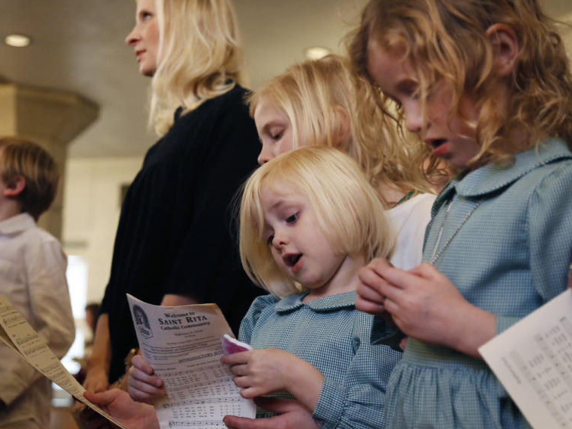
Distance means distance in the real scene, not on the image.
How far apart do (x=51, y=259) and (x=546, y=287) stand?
1963 millimetres

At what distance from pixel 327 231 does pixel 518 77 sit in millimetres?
448

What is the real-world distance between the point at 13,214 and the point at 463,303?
2.17m

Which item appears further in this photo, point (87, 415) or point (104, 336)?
point (104, 336)

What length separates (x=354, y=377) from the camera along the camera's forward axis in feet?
4.31

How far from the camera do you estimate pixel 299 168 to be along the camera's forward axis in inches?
60.3

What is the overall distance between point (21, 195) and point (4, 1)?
10.6 ft

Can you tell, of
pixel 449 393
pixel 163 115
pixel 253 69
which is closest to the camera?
pixel 449 393

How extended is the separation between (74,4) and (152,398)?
4.79 meters

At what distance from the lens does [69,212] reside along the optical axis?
36.8 ft

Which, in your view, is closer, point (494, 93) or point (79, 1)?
point (494, 93)

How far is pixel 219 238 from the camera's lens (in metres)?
1.84

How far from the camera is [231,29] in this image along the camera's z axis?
2.27 meters

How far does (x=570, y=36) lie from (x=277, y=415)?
0.90 m

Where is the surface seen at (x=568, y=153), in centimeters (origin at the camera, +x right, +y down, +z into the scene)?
(43, -9, 119)

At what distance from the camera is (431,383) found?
115 centimetres

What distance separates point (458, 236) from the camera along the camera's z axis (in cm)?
120

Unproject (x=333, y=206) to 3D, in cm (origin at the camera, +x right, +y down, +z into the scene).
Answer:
(9, -2, 149)

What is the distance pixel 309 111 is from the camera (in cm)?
180

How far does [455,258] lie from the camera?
3.89ft

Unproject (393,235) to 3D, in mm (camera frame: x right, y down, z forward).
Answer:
(214, 42, 1546)

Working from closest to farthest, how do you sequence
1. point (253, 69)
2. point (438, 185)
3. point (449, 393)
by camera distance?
point (449, 393) → point (438, 185) → point (253, 69)

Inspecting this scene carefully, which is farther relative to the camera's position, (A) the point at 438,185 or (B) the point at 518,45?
(A) the point at 438,185
